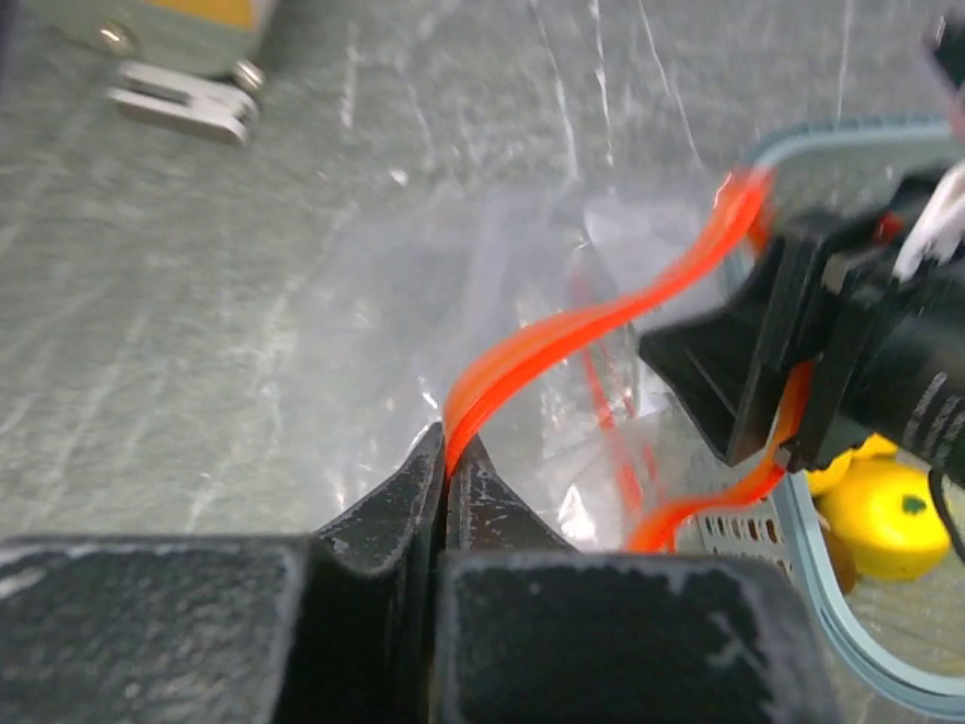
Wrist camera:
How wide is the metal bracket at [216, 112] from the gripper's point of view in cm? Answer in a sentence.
A gripper closing on the metal bracket at [216, 112] needs an opening of about 4.3 cm.
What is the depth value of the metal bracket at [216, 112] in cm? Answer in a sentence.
Relative to the camera, the metal bracket at [216, 112] sits at a depth of 45.8 cm.
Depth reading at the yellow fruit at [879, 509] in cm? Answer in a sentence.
From the lens, the yellow fruit at [879, 509] is about 37.7 cm away.
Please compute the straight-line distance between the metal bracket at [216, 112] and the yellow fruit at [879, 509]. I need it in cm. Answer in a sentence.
The vector from the metal bracket at [216, 112] to the yellow fruit at [879, 509] has a length of 55.4 cm.
